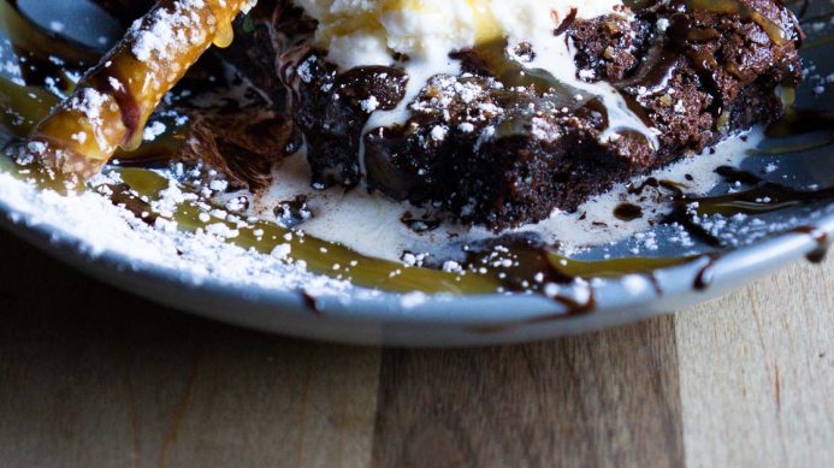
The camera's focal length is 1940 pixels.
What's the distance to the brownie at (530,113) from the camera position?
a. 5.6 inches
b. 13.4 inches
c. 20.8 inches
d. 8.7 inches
b
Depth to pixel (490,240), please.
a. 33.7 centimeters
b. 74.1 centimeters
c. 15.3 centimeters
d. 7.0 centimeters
a
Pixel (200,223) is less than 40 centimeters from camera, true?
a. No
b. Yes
b
